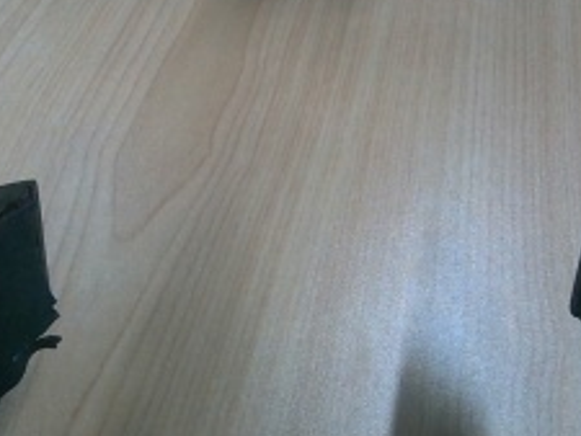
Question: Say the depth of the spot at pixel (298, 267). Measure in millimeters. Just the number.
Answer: 132

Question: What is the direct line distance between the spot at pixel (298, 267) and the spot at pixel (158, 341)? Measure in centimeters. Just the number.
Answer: 3.6

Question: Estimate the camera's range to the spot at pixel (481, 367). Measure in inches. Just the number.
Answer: 4.9

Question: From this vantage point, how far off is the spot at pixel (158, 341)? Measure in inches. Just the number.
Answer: 4.7

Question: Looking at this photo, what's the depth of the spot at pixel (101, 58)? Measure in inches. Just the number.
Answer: 6.2

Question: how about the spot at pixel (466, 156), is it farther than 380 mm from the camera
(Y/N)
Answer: N

